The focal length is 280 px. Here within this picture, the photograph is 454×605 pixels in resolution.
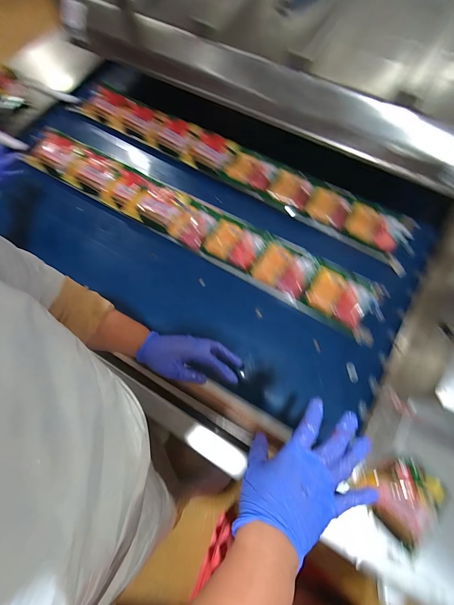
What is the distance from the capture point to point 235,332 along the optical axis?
70.8 centimetres

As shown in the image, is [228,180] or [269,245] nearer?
[269,245]

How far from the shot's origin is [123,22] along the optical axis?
72.2 cm

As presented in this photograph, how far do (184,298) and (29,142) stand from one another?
69.6 centimetres

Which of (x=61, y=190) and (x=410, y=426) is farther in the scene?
(x=61, y=190)

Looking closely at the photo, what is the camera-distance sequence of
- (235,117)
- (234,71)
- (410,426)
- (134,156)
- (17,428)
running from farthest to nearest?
(134,156), (235,117), (234,71), (410,426), (17,428)

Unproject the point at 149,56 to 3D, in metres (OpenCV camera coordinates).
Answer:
(-0.198, -0.628, 0.722)

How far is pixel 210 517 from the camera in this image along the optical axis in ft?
3.862

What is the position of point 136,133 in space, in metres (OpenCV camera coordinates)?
(-0.280, -0.521, 0.870)

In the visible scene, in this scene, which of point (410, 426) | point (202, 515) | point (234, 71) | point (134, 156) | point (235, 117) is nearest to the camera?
point (410, 426)

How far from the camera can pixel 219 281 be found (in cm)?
72.1

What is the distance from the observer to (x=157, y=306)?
28.82 inches

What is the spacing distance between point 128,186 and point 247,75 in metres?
0.409

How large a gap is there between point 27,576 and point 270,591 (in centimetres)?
17.7

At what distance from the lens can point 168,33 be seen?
0.683 m

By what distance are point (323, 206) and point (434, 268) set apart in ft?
1.064

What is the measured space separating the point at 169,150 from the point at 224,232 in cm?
33.9

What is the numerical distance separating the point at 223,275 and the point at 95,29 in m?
0.765

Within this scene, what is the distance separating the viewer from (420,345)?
67.5 cm

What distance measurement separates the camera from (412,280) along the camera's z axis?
69.2 centimetres

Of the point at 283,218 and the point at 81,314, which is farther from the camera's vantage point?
the point at 283,218

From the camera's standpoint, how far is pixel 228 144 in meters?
0.832

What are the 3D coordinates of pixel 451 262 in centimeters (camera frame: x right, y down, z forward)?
(56.5, -10.0, 70.9)
